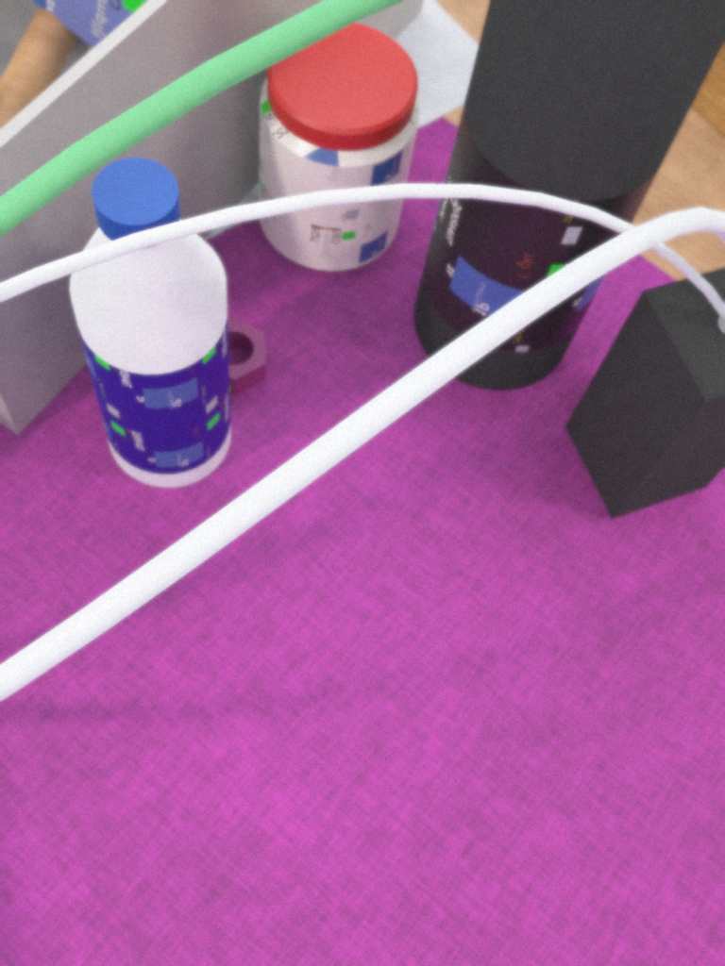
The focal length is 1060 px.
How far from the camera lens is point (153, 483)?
0.525 m

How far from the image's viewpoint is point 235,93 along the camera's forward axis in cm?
52.7

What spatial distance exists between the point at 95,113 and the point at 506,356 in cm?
22.7

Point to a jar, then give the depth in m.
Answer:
(337, 142), 0.499 m

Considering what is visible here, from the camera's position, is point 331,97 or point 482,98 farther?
point 331,97

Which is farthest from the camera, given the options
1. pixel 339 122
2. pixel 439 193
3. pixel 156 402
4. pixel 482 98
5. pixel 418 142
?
pixel 418 142

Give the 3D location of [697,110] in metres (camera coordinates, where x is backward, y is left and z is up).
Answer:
(-1.566, -0.493, 0.548)

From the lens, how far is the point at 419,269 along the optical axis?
1.965 feet

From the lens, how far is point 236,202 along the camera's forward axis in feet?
1.970

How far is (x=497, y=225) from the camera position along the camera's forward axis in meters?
0.458

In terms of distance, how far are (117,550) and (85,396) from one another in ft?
0.285

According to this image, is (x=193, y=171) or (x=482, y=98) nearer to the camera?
(x=482, y=98)

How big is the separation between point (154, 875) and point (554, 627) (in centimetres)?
21.6

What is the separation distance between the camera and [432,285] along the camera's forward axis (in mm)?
533

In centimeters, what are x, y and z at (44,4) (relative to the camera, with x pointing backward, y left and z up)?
(-57.8, 17.2, 26.0)

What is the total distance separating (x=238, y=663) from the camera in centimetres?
49.5

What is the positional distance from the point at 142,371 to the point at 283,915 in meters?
0.236

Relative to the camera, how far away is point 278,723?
485 mm
